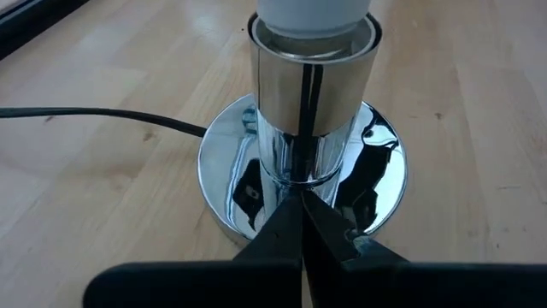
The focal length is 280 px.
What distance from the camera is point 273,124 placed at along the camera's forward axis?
0.293ft

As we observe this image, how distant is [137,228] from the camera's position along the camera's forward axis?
12.9 cm

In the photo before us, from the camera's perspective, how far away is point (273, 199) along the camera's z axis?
4.51 inches

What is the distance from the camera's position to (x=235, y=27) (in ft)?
0.767

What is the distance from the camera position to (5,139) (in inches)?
6.52

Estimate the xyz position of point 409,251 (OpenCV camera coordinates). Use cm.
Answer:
(5.8, 4.1, 11.9)

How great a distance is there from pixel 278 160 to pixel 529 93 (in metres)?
0.182

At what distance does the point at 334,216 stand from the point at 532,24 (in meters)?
0.266

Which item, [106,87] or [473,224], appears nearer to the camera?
[473,224]

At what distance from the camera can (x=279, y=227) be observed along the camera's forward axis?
7.4 cm

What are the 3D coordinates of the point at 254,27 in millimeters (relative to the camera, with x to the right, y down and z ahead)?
(-6, -34, 73)

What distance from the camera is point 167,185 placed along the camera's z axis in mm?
143

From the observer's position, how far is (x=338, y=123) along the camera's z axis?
0.291 ft

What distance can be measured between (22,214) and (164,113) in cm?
8.8

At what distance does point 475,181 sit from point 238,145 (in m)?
0.121

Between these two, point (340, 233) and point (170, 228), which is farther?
point (170, 228)

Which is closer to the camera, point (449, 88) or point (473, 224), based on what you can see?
point (473, 224)

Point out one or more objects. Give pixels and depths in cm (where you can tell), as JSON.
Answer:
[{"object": "black cord", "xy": [96, 112]}, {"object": "round silver base disc", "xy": [224, 162], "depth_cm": 13.4}, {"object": "shiny silver socket tube", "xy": [314, 81], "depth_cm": 7.4}]
